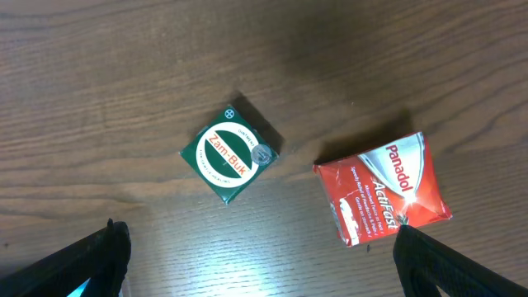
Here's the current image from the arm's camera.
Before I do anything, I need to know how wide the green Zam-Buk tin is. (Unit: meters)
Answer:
0.061 m
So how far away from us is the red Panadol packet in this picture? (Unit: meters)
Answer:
0.209 m
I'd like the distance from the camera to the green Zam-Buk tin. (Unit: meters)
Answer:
0.231 m
